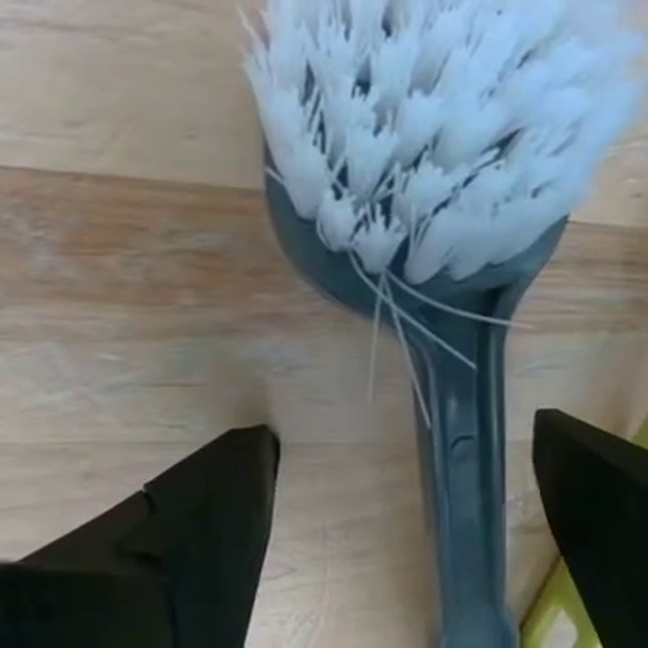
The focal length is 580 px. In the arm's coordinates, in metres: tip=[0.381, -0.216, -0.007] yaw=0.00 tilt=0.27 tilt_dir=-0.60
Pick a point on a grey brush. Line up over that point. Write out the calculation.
Grey brush: at (459, 301)
Spot straight below the gripper: (397, 431)
Error right in the image ≈ 0.007 m
Error up in the image ≈ 0.029 m
Image right, in the arm's axes = (cos(yaw), sin(yaw)) = (cos(0.00), sin(0.00)) = (1.000, 0.000)
Image up, in the arm's axes = (-sin(yaw), cos(yaw)) = (0.000, 1.000)
Move = error right × image right + error up × image up = 0.007 × (1.000, 0.000) + 0.029 × (0.000, 1.000) = (0.007, 0.029) m
Target = tip + move = (0.381, -0.216) + (0.007, 0.029) = (0.388, -0.187) m
Length of the move = √(0.007² + 0.029²) = 0.030 m
Already lined up (within 0.02 m)? 0.030 ≥ 0.02, so no
